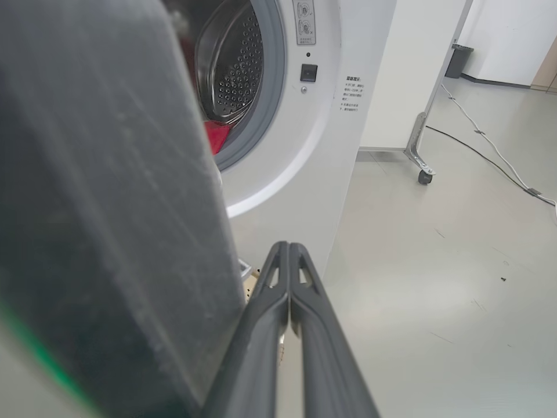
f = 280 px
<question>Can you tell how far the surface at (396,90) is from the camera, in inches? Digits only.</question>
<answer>34.2</answer>
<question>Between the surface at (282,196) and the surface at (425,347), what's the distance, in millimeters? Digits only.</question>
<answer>427</answer>
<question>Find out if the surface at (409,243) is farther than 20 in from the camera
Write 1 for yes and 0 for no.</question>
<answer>1</answer>
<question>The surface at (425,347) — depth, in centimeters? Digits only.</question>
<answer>53.1</answer>
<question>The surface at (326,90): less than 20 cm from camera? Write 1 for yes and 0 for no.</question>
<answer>0</answer>
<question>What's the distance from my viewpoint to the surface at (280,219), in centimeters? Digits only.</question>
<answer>43.4</answer>
